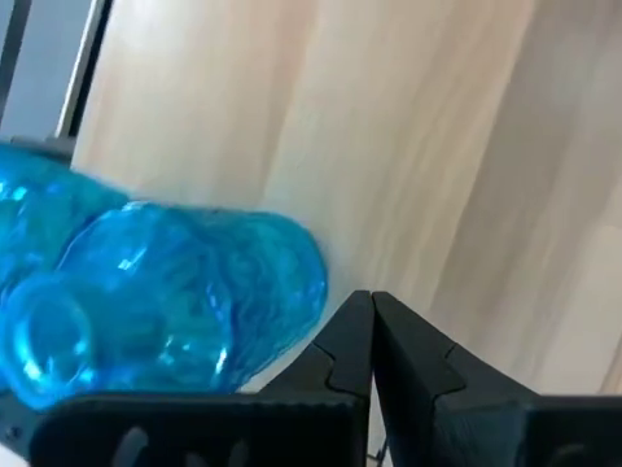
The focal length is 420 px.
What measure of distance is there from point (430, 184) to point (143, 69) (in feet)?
0.498

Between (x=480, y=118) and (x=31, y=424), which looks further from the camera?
(x=31, y=424)

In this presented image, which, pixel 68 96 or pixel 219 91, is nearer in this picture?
pixel 219 91

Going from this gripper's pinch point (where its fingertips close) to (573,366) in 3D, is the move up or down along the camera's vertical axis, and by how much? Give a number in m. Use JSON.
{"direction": "down", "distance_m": 0.043}

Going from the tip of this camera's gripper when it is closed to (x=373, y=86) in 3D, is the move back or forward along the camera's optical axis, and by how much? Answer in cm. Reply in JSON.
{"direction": "forward", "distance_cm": 6.7}

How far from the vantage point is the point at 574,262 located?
18.9 cm

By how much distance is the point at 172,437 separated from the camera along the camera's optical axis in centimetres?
3.5

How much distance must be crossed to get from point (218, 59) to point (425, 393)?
18.4 cm

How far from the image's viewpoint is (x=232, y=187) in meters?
0.197

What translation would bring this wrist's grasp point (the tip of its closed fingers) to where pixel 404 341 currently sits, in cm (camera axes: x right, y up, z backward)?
(0.0, 0.0, 3.4)

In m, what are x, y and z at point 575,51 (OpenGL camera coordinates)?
(0.124, 0.086, -0.188)

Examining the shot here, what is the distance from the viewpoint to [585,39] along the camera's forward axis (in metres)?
0.187

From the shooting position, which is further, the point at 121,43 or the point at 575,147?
the point at 121,43

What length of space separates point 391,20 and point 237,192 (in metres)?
0.100

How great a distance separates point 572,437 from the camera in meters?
0.034

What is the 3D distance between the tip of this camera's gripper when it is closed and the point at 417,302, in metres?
0.070

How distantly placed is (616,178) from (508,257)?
59 millimetres

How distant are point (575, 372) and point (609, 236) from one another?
66 millimetres

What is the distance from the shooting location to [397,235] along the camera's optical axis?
175mm

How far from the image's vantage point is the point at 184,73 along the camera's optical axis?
20.5 centimetres

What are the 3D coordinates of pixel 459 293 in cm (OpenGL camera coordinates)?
(7.4, -3.0, -20.5)

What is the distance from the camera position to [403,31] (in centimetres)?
17.2

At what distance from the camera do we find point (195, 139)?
20.3 cm

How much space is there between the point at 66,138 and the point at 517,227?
259 mm

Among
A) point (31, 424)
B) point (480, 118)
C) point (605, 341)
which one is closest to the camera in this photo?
point (480, 118)

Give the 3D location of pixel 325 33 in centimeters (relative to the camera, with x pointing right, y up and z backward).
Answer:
(0.7, 8.7, -18.2)

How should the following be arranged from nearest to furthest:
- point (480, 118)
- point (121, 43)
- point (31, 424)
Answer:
point (480, 118) → point (121, 43) → point (31, 424)
